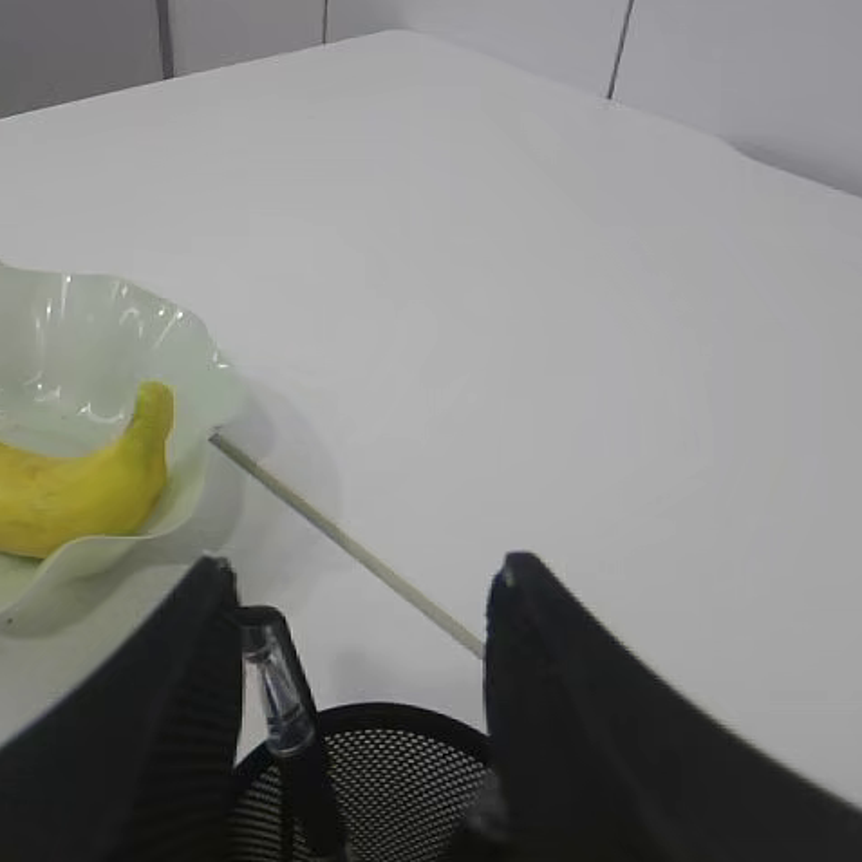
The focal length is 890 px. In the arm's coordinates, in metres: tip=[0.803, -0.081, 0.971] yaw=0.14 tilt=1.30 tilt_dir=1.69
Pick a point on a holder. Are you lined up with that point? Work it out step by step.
Holder: at (391, 781)
Going straight down, the gripper lands: below the picture
Gap right in the picture ≈ 0.017 m
Gap up in the picture ≈ 0.030 m
Picture right, in the arm's axes = (cos(yaw), sin(yaw)) = (cos(0.14), sin(0.14)) = (0.990, 0.140)
Picture up, in the arm's axes = (-sin(yaw), cos(yaw)) = (-0.140, 0.990)
Move = gap right * picture right + gap up * picture up = 0.017 * (0.990, 0.140) + 0.030 * (-0.140, 0.990) = (0.013, 0.032) m
Target = tip + move = (0.803, -0.081) + (0.013, 0.032) = (0.816, -0.049) m
Distance to move = sqrt(0.013^2 + 0.032^2) = 0.035 m
Lined up (within 0.02 m)? 0.035 >= 0.02, so no
